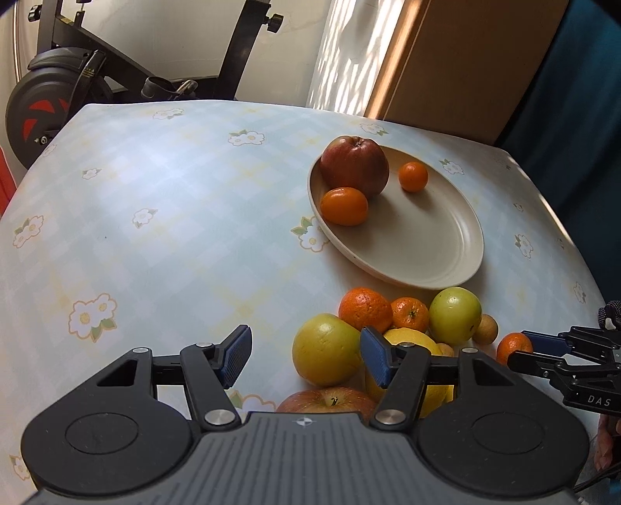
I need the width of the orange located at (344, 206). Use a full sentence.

The breadth of the orange located at (344, 206) is about 4.3 centimetres.

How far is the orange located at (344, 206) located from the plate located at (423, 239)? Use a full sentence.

The straight-line distance between the orange located at (344, 206) and the plate located at (423, 239) is 9.8 centimetres.

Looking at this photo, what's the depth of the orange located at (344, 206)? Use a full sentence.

The orange located at (344, 206) is at a depth of 24.6 centimetres.

